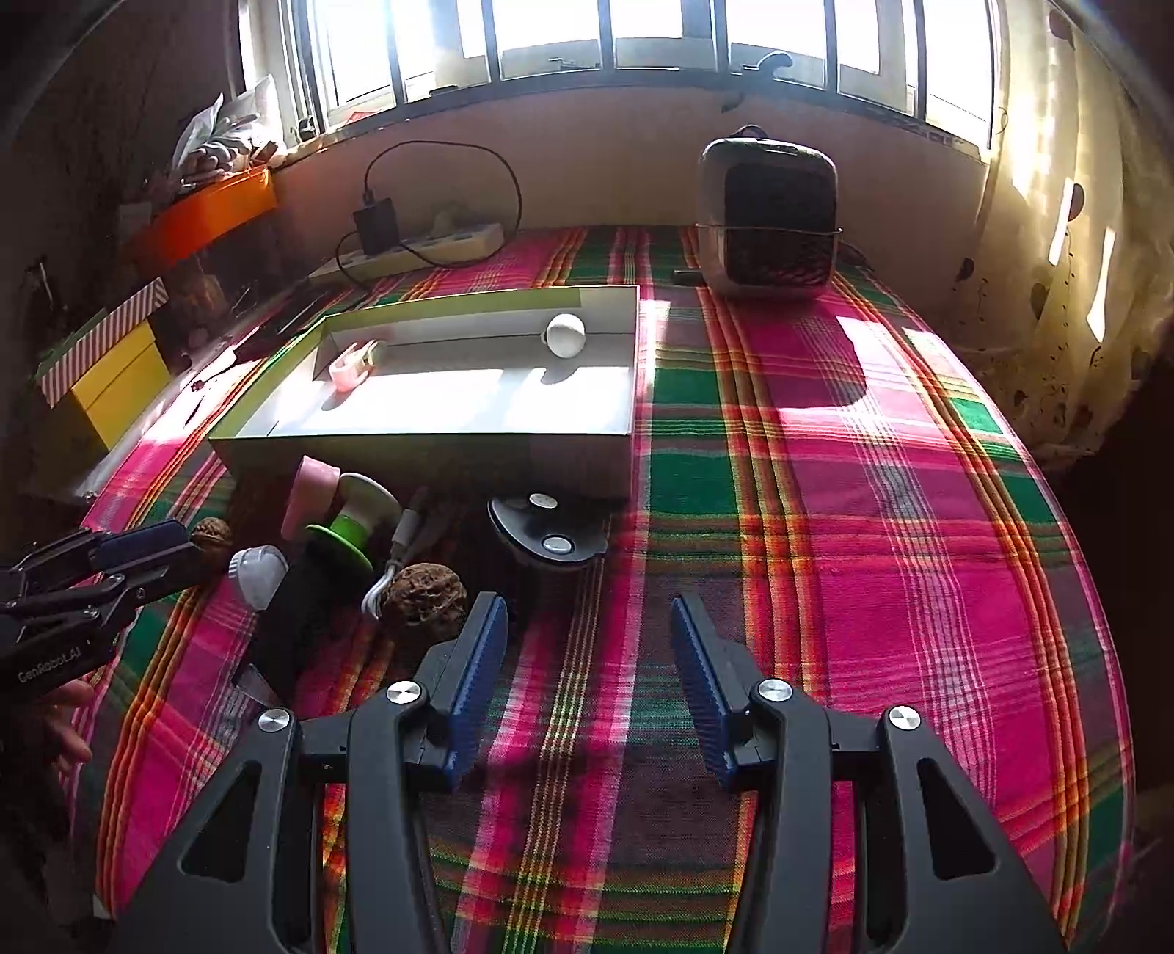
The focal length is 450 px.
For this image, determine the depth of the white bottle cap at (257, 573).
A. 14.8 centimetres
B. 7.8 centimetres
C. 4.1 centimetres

A. 14.8 centimetres

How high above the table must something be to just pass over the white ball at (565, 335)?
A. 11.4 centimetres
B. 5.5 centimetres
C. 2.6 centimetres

C. 2.6 centimetres

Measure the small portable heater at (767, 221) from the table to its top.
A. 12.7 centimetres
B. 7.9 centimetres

A. 12.7 centimetres

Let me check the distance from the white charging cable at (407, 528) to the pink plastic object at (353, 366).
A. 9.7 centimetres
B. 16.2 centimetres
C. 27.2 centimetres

B. 16.2 centimetres

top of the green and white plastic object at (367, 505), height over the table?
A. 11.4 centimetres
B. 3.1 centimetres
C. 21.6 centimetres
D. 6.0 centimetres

B. 3.1 centimetres

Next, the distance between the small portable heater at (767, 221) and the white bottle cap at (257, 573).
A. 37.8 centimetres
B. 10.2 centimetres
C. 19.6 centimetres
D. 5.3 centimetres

A. 37.8 centimetres

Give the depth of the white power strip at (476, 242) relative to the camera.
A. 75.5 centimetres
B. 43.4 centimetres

B. 43.4 centimetres

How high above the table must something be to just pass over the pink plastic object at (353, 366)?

1.9 centimetres

